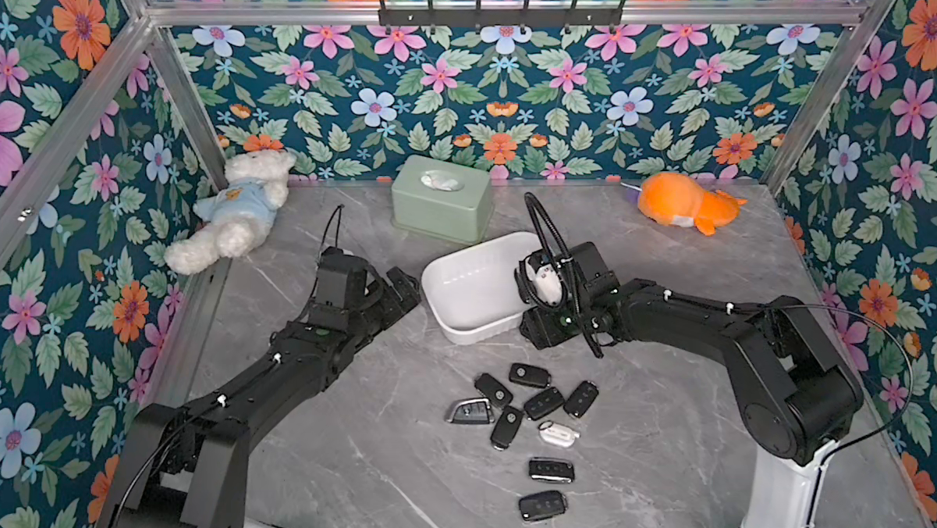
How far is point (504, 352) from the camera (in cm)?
97.8
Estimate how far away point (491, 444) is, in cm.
87.6
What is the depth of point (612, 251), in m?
1.12
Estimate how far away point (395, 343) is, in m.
0.99
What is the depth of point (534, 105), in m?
1.11
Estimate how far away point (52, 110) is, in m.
0.77
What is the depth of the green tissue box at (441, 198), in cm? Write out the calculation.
Physical size ≈ 19.6 cm
Opposite edges: (391, 190), (491, 207)
Size in pixels = √((491 - 391)² + (207 - 190)²) = 101 px
Focal length ≈ 570 px
Depth = focal length · physical size / size in pixels = 570 · 19.6 / 101 = 110.6 cm
